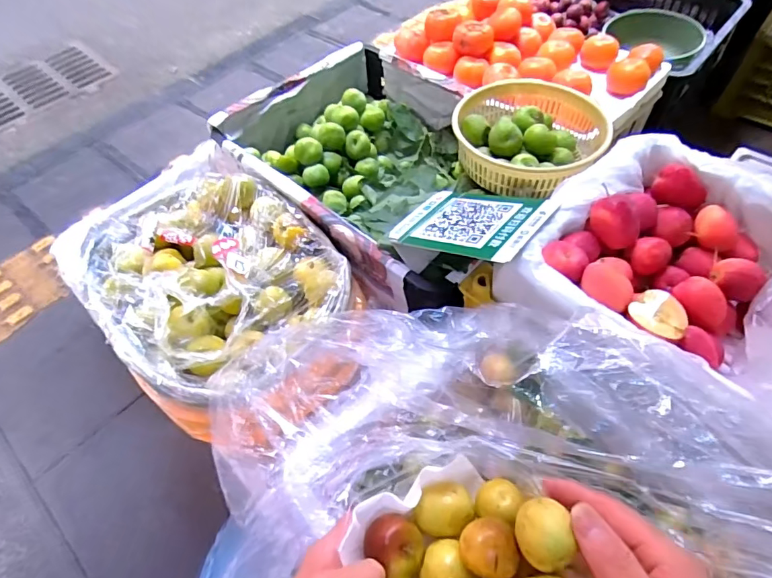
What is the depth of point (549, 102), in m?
0.600
